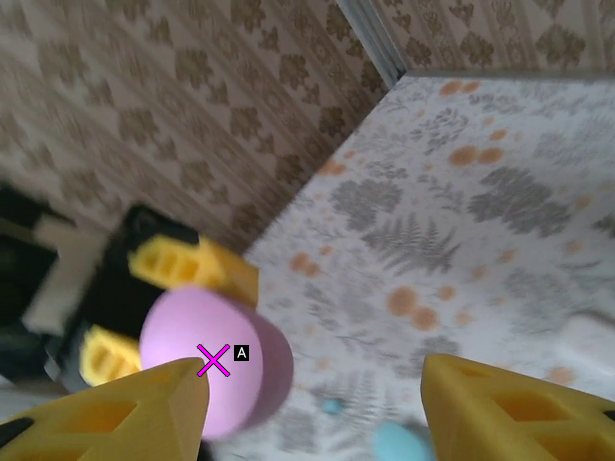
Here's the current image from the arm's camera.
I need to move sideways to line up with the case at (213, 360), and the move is 3 centimetres to the left.
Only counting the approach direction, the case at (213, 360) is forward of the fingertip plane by 2 centimetres.
